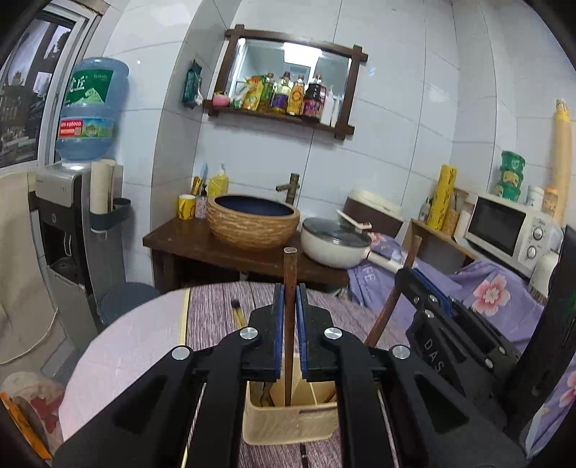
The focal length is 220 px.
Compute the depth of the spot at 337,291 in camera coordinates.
80.4 centimetres
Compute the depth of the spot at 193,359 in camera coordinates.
6.3 centimetres
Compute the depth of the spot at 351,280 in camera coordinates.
78.4 centimetres
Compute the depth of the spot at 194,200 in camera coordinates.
98.5 centimetres
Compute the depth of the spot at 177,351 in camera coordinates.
6.4 centimetres
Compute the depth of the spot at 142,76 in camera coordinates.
56.4 centimetres
